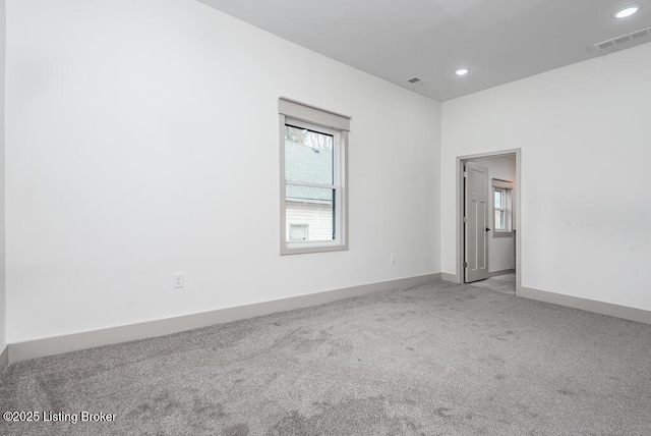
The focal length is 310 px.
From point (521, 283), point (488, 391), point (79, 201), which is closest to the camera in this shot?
point (488, 391)

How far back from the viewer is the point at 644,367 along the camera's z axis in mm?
2219

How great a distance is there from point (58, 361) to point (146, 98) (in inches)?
79.7

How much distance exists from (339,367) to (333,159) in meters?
2.56

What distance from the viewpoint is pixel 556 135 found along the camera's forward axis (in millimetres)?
3920

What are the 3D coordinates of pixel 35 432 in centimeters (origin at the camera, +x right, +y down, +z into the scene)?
(-134, 99, 146)

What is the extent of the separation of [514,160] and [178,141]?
6.11 metres

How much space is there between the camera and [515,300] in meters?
4.04

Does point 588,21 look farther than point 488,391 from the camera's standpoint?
Yes

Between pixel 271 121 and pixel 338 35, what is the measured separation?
3.72 feet

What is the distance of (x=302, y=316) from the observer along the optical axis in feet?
10.5

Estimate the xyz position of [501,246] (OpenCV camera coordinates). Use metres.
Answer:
(3.35, 0.53, 5.98)

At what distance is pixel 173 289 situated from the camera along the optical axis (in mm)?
2703

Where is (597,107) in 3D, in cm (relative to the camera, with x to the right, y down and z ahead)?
(312, -126, 361)

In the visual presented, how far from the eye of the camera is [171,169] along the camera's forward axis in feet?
8.83

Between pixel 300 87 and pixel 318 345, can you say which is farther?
pixel 300 87

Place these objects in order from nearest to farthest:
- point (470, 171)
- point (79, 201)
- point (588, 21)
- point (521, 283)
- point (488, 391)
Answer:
point (488, 391) → point (79, 201) → point (588, 21) → point (521, 283) → point (470, 171)

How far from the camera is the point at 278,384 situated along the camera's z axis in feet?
6.19

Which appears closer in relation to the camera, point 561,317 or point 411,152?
point 561,317

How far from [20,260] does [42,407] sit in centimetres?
105

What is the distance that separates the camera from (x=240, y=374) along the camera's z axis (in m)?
2.00

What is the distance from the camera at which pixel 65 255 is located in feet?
7.43

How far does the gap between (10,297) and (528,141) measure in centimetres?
545
